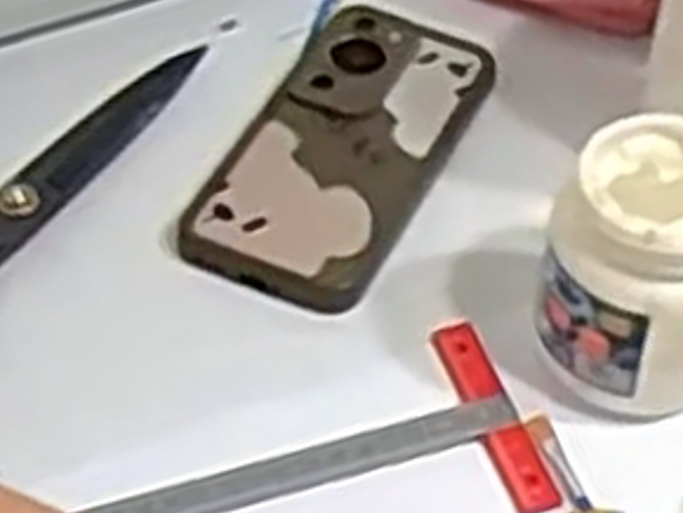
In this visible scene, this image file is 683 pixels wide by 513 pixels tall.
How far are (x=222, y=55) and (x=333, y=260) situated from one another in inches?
5.37

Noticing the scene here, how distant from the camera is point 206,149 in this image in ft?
2.40

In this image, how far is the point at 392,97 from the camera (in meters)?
0.75

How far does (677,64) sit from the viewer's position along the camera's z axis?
67.1 cm

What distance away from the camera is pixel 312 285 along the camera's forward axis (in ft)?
2.24

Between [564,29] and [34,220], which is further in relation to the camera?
[564,29]

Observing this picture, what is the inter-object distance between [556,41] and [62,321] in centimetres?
25.9

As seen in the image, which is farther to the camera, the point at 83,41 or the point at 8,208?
the point at 83,41

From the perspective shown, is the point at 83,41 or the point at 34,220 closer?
the point at 34,220

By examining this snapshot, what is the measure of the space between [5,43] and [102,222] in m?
0.12

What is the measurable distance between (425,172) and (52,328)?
16.2cm

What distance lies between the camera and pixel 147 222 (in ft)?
2.32

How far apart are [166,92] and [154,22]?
7.1cm

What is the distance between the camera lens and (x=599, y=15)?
2.627 ft

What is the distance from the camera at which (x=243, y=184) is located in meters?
0.72

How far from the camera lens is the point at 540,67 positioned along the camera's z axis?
2.547 feet

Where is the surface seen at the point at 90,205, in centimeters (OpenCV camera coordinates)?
(-10.0, -2.0, 70.9)

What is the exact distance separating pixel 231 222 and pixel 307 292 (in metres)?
0.04

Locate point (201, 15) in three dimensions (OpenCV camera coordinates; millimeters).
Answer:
(-65, -112, 820)

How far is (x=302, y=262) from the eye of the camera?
0.68 metres

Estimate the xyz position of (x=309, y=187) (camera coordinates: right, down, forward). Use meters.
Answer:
(-0.013, -0.028, 0.719)
